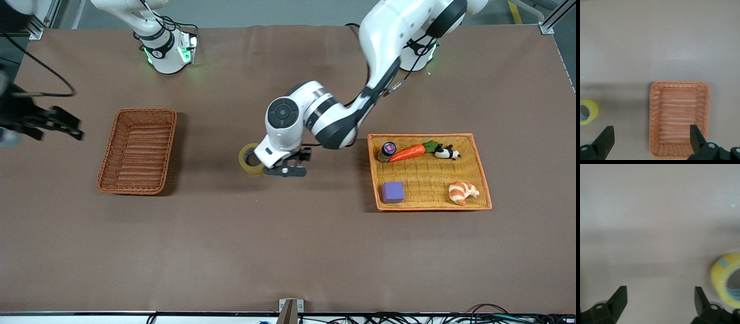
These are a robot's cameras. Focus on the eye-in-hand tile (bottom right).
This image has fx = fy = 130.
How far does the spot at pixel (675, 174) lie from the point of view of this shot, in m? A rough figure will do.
0.27m
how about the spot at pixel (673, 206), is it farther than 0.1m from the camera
Yes
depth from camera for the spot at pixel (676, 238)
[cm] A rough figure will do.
29cm
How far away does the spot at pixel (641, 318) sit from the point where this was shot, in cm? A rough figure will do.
34cm
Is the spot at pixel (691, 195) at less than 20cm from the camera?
No
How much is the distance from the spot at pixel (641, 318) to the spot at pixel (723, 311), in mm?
294mm
